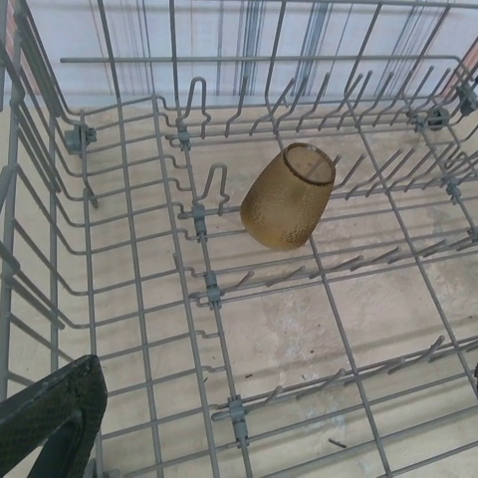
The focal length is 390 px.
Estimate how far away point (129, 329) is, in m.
0.357
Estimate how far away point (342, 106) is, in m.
0.520
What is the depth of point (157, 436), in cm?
30.0
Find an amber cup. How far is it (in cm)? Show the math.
Pixel: (287, 195)
Opposite edges: (261, 243), (318, 149)
Size in pixels = √((318 − 261)² + (243 − 149)²) = 110 px
Real size ≈ 9.8 cm
Depth = focal length × real size / size in pixels = 390 × 9.8 / 110 = 34.7 cm
